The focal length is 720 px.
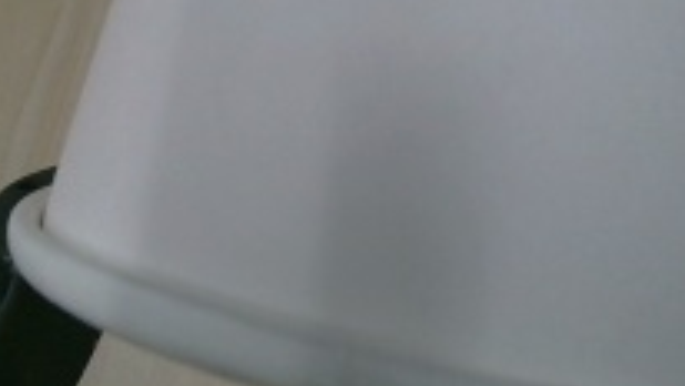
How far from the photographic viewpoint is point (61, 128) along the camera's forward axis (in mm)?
200

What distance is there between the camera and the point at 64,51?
20.7cm

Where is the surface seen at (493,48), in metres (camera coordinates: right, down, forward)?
(0.012, -0.012, 0.060)

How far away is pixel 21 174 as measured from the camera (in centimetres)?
19.6

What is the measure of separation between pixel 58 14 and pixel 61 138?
4.1cm

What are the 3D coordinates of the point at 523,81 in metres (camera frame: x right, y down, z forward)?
(0.015, -0.009, 0.060)

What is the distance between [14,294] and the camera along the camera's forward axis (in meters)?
0.070

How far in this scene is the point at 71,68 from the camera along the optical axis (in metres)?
0.206

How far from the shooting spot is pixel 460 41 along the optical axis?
0.198 feet

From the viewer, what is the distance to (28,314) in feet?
0.243

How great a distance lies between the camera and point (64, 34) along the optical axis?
209 mm

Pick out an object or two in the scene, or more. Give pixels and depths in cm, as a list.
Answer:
- cup [463,88]: 6.0 cm
